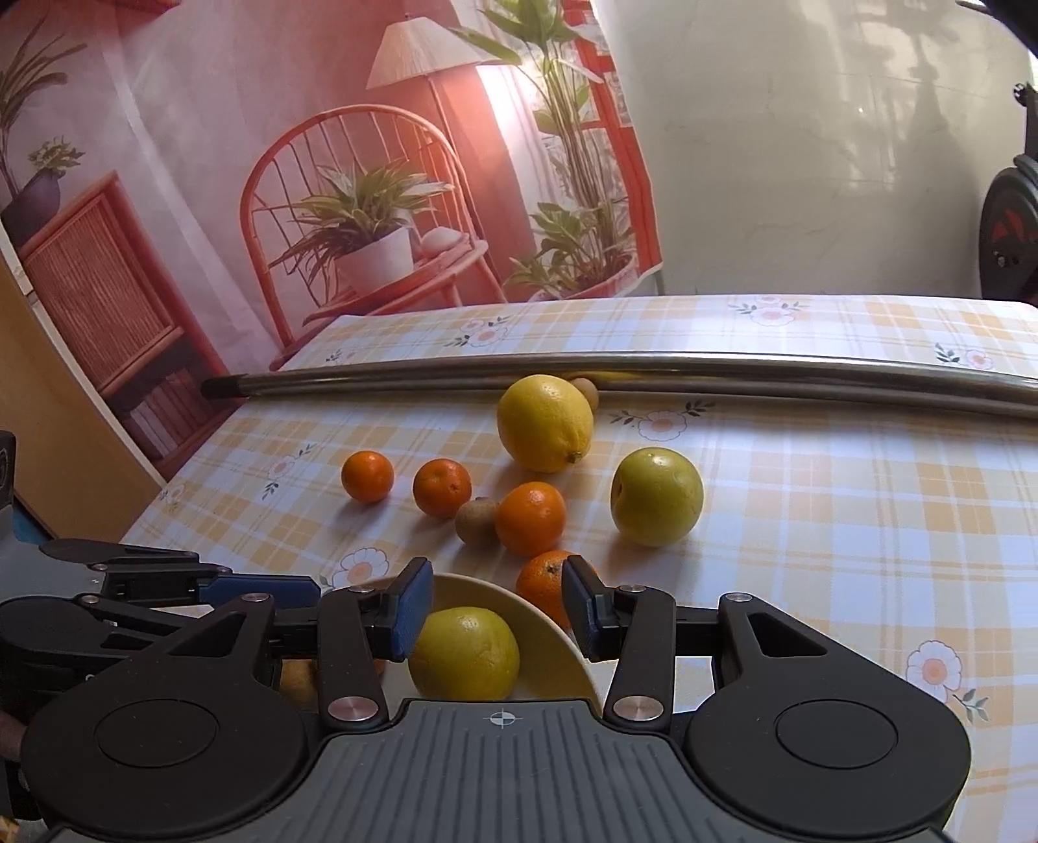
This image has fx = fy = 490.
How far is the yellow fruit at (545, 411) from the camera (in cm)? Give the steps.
Physical span ≈ 5.6 cm
Opposite edges: (545, 375), (545, 472)
Span in pixels = 472 - 375 = 97 px
Depth = focal length × physical span / span in pixels = 490 × 5.6 / 97 = 28.3 cm
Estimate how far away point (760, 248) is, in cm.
109.9
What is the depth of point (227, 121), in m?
0.524
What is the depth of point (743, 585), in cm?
19.6
